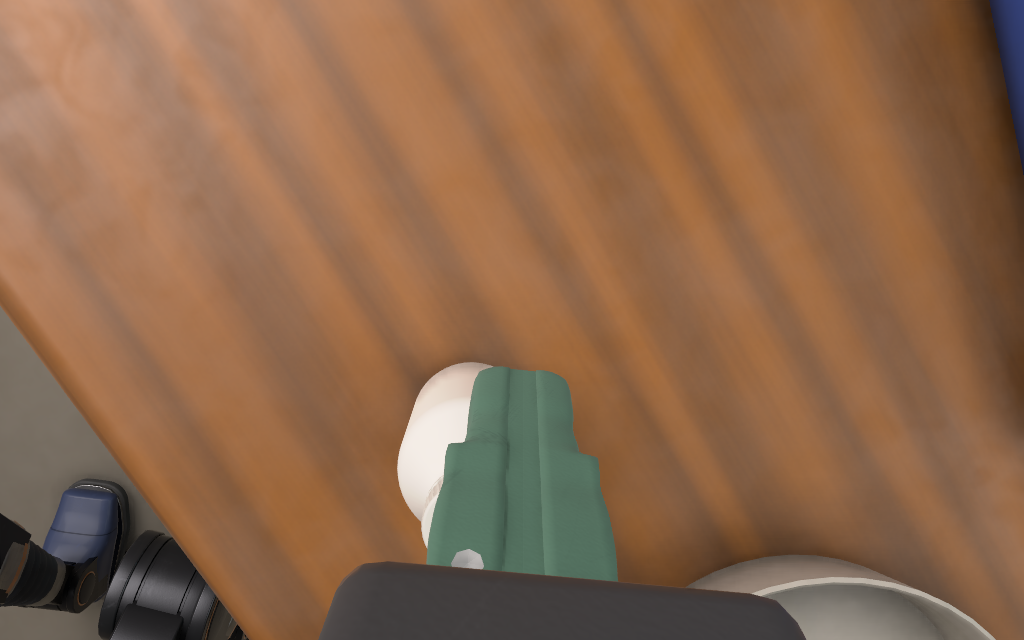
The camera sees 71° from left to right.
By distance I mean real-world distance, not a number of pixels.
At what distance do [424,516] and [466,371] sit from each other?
4.55 inches

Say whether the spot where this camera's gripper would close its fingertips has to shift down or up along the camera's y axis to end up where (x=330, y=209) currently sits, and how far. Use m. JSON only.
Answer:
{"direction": "up", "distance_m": 0.074}

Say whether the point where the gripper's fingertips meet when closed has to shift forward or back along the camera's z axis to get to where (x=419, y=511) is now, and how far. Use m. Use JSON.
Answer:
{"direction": "forward", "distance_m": 0.111}

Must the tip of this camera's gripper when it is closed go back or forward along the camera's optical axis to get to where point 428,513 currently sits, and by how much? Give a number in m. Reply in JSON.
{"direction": "forward", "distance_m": 0.066}

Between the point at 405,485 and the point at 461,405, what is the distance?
38 millimetres

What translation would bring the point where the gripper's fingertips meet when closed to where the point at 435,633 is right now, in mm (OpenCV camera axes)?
(-6, -1, -125)

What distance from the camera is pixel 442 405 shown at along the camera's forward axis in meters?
0.287

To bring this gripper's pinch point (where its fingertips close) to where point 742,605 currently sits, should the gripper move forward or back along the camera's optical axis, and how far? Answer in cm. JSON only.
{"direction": "back", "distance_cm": 12.0}

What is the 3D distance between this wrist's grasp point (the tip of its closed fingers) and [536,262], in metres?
0.203

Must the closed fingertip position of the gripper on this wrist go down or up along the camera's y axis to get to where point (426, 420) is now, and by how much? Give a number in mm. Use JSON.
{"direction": "down", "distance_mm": 21}

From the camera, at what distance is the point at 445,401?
290 millimetres

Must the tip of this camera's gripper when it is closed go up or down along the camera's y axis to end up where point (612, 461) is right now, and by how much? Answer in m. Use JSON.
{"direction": "down", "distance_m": 0.056}

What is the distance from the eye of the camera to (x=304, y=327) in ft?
1.190

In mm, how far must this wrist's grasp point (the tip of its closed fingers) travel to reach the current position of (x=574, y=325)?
205

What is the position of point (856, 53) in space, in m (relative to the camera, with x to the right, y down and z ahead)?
(0.174, -0.135, 0.360)

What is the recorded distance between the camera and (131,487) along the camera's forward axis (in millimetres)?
1157

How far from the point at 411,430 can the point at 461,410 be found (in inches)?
0.91

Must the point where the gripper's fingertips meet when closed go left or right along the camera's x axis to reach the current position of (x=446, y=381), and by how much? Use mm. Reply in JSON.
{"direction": "left", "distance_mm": 32}

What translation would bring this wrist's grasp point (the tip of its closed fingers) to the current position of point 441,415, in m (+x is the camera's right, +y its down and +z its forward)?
(-0.030, 0.019, 0.114)

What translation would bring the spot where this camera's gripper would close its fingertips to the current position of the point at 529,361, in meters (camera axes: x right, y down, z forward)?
(0.007, 0.002, 0.204)
